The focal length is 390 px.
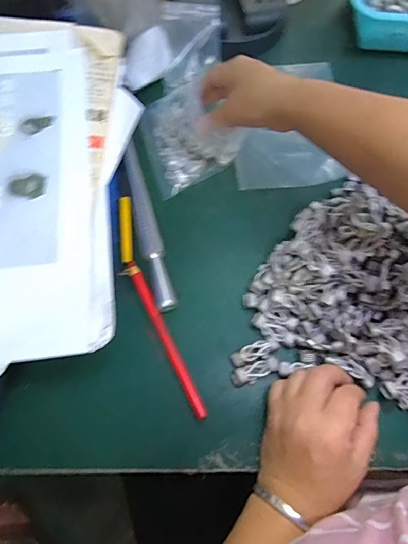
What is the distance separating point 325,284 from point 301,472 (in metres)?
0.17

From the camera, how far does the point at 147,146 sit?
1.560 ft

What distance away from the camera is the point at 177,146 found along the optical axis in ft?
1.53

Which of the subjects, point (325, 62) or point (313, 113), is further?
point (325, 62)

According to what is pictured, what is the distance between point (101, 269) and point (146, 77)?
12.01 inches

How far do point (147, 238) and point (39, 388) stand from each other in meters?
0.18

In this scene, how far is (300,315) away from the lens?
15.55 inches

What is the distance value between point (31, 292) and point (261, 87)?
0.26 metres

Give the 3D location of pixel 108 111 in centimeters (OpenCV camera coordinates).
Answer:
(-9.4, -15.9, 37.0)

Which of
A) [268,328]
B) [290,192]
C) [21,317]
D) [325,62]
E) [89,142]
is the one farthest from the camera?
[325,62]

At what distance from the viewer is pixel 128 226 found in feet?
1.43

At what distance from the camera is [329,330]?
38.8cm

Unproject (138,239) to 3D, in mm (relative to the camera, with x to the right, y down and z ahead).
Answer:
(-73, -38, 429)

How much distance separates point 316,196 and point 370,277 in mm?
123

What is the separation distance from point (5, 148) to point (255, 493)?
0.38 metres

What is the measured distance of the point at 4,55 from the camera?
0.37 m

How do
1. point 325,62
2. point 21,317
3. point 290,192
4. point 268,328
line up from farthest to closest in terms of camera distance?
point 325,62
point 290,192
point 268,328
point 21,317

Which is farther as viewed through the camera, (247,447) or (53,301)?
(247,447)

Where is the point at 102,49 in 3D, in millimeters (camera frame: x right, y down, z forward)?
(-104, -229, 379)

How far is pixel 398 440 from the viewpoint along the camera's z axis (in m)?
0.37

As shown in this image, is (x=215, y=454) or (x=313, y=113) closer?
(x=313, y=113)

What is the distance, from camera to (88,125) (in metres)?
0.36

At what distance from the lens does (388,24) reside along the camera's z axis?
0.48 metres
